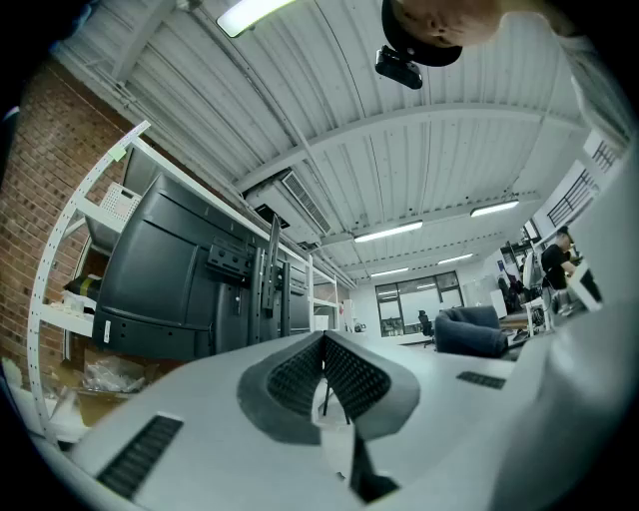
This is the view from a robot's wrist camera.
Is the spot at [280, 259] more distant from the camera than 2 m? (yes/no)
no
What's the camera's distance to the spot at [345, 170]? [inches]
Its depth is about 68.3 in.
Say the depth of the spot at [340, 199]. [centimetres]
The camera is 218.2 cm from the spot at [340, 199].
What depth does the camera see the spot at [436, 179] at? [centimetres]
Maybe 173.7 cm.
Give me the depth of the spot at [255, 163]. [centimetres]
It's 158.8 cm away.
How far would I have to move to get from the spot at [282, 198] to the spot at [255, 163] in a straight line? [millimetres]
roughly 561 mm
